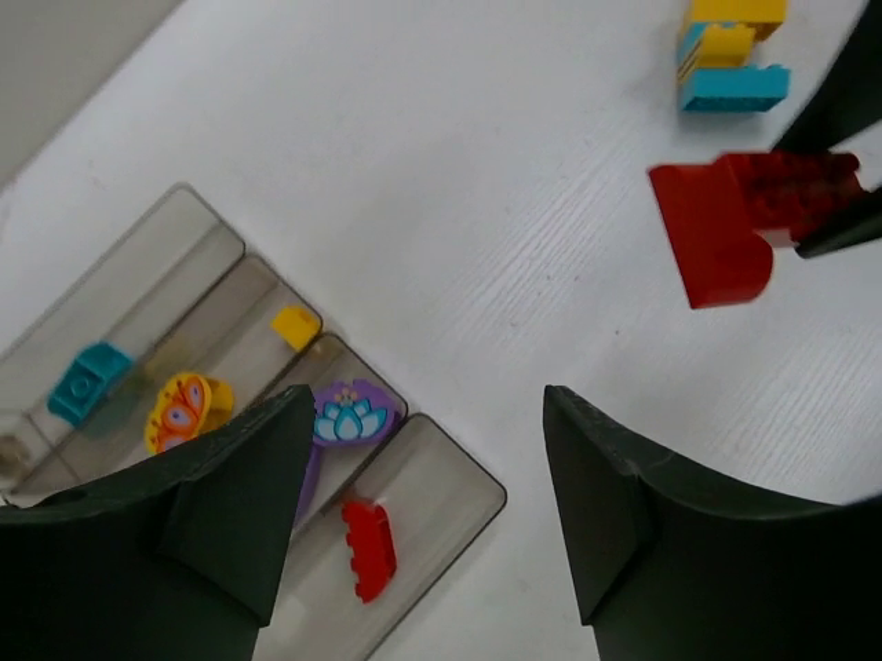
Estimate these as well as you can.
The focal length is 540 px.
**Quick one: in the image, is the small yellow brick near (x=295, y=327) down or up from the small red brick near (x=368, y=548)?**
up

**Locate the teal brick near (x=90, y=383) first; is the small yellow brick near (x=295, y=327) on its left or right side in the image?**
right

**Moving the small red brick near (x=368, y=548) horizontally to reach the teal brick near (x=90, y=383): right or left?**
left

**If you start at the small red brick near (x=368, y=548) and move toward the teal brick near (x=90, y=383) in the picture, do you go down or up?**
up

